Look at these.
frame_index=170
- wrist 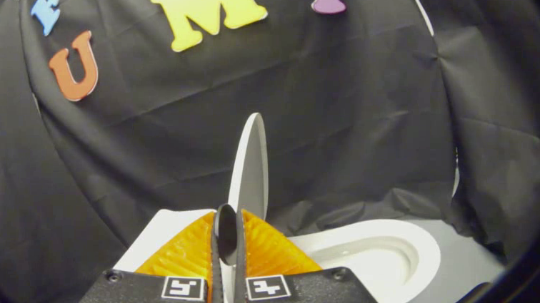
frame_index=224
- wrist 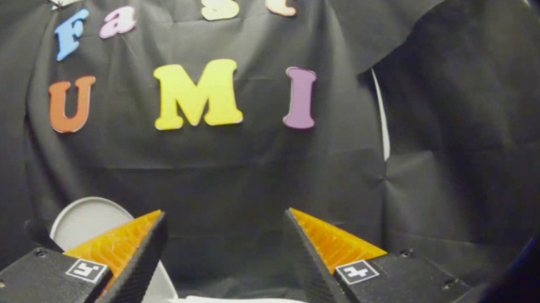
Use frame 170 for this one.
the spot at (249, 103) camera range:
89 centimetres
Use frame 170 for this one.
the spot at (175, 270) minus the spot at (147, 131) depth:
-82 centimetres
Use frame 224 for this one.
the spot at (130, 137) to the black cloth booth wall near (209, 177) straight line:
42 centimetres
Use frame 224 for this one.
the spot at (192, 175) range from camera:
97 centimetres
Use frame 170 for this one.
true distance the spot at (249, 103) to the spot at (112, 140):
68 centimetres
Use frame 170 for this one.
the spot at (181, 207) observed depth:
113 centimetres
